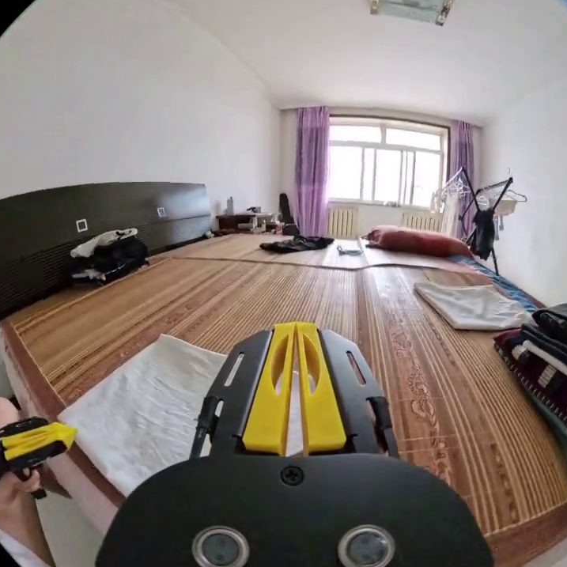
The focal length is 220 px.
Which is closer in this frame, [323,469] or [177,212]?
[323,469]

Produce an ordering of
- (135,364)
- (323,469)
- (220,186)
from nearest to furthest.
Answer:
(323,469) → (135,364) → (220,186)

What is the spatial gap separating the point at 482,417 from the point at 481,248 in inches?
98.38

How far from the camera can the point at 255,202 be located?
3.366 m

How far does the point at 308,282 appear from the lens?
889mm

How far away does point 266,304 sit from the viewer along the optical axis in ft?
2.365

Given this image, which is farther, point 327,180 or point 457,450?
point 327,180

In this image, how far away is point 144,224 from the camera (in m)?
1.529

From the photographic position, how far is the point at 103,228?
3.911ft

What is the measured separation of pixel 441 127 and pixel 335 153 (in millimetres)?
2064

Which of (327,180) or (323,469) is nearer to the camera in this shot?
(323,469)

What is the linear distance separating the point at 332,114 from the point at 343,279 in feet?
13.026

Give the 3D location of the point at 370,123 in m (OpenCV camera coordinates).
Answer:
(1.526, -2.930, 3.303)

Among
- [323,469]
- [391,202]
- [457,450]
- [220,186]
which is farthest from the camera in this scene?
[391,202]

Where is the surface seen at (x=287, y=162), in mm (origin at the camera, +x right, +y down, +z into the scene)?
(54, -2285, 3905)

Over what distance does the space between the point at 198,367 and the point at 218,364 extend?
0.043 meters

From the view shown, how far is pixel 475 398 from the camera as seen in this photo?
0.275 m

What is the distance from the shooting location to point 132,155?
138.3 centimetres

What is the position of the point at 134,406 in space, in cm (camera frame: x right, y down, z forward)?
(-27.1, 21.4, 31.2)

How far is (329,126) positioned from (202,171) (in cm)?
263.8

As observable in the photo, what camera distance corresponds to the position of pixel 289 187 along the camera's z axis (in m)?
4.065

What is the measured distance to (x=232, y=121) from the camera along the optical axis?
96.39 inches

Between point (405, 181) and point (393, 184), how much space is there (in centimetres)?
23.6
